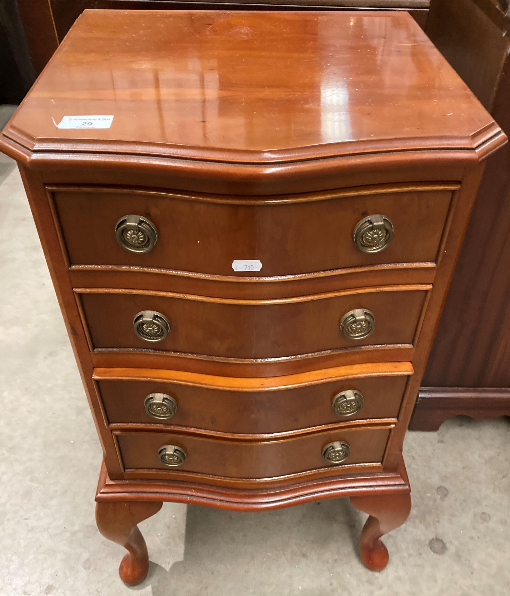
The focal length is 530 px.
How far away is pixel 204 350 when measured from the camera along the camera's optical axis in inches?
31.4

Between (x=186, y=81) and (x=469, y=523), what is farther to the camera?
(x=469, y=523)

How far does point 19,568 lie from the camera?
47.9 inches

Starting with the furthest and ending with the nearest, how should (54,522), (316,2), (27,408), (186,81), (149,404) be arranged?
(27,408) > (54,522) > (316,2) > (149,404) > (186,81)

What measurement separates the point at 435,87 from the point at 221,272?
381 millimetres

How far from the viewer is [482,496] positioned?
1.36 m

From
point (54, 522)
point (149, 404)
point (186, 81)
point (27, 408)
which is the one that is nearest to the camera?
point (186, 81)

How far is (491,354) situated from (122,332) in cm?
98

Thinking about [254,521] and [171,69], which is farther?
[254,521]

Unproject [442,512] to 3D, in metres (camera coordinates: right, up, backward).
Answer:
(0.47, -0.54, -1.32)

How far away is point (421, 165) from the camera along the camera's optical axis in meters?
0.61

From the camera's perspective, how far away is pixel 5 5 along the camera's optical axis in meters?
2.54

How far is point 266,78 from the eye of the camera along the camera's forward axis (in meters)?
0.74

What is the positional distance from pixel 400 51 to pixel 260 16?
272mm

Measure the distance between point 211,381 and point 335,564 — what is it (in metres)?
0.69

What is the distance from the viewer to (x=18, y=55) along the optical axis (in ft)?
8.87

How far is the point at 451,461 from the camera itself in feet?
4.72

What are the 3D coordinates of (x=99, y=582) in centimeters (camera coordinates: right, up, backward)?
(-35, -65, -120)

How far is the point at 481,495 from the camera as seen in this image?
4.46 feet

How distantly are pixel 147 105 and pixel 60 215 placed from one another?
18cm

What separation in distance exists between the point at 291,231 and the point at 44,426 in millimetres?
1167

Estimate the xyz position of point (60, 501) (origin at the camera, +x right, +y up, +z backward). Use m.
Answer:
(-0.49, -0.52, -1.34)

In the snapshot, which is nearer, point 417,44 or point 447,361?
point 417,44
